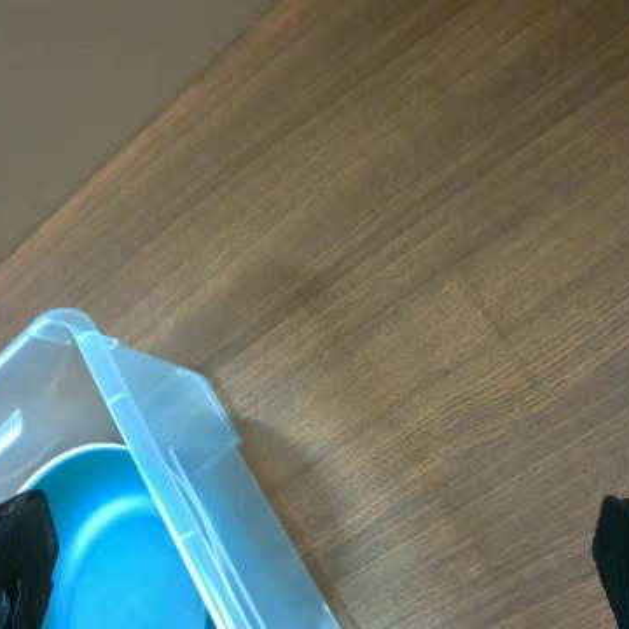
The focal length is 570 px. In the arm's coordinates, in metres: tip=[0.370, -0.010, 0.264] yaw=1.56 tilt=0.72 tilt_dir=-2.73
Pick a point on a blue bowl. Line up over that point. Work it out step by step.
Blue bowl: pixel (124, 587)
Where the gripper would land: (492, 463)
Offset right in the image ≈ -0.240 m
Offset up in the image ≈ -0.086 m
Image right, in the arm's axes = (cos(yaw), sin(yaw)) = (cos(1.56), sin(1.56)) = (0.011, 1.000)
Image up, in the arm's axes = (-sin(yaw), cos(yaw)) = (-1.000, 0.011)
Move = offset right × image right + offset up × image up = -0.240 × (0.011, 1.000) + (-0.086) × (-1.000, 0.011) = (0.083, -0.241) m
Target = tip + move = (0.370, -0.010) + (0.083, -0.241) = (0.453, -0.251) m
Distance to move = √(0.083² + (-0.241)²) = 0.255 m
Lined up before the move (within 0.02 m)? 0.255 ≥ 0.02, so no
